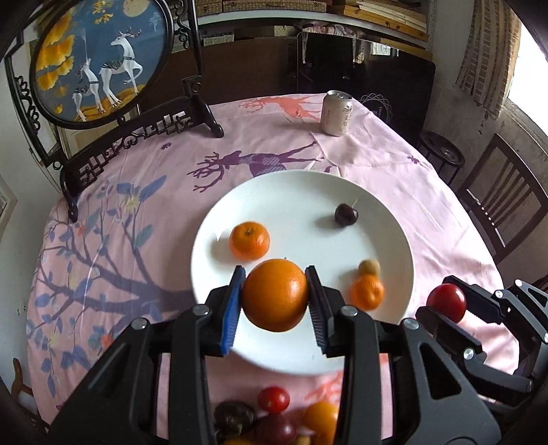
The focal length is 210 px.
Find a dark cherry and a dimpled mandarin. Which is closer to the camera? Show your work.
Dark cherry: pixel (346, 215), depth ≈ 25.5 cm
Dimpled mandarin: pixel (249, 240), depth ≈ 22.1 cm
Compare the depths: 22.1 < 25.5
Closer to the camera: dimpled mandarin
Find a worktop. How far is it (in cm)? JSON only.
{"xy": [144, 192], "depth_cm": 31.6}
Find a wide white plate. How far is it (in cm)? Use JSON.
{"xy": [308, 192], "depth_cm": 29.4}
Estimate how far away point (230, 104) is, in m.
0.52
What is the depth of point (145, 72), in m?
0.28
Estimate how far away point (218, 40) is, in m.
0.77
